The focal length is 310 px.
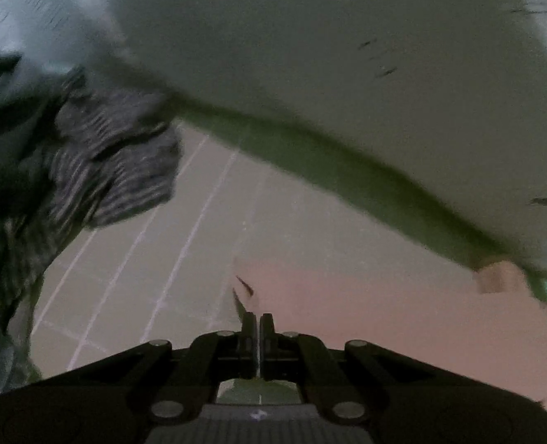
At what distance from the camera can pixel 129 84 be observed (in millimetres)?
329

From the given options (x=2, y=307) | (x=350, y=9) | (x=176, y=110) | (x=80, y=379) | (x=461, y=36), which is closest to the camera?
(x=80, y=379)

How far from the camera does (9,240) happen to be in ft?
0.475

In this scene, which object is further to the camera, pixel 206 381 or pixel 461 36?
pixel 461 36

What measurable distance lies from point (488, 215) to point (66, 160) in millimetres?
419

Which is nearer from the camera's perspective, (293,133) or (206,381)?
(206,381)

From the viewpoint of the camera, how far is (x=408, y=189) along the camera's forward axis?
1.218 ft

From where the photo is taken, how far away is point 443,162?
25.4cm

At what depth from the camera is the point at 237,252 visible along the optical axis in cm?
23.9

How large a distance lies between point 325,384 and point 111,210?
22.2cm

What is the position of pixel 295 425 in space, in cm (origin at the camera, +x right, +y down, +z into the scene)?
(0.5, 4.1, 5.2)

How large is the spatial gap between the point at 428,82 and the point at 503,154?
0.093 metres

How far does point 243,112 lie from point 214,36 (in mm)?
108

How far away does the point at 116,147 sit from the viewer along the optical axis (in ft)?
0.848

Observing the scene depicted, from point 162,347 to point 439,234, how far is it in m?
0.338

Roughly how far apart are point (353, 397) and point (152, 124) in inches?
11.77

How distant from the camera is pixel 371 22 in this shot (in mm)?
180

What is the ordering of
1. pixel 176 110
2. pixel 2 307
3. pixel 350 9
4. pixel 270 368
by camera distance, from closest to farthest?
pixel 270 368 < pixel 2 307 < pixel 350 9 < pixel 176 110

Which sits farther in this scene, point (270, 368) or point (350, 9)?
point (350, 9)

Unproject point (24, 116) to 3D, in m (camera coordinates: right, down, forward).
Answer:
(-0.187, -0.086, 0.167)

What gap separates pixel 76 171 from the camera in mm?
212

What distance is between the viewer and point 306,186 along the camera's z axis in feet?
1.040

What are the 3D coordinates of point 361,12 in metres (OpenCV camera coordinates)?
(0.064, -0.151, 0.176)
